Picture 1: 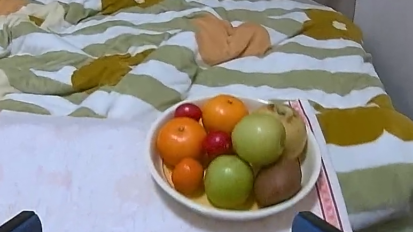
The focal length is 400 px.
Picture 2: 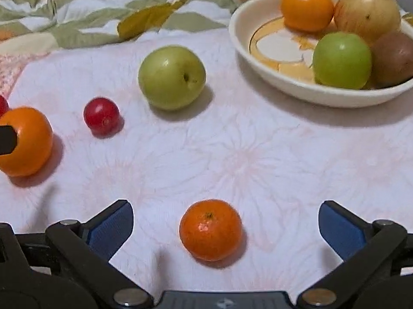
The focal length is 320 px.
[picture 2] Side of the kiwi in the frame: right.
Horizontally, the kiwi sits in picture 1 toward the right.
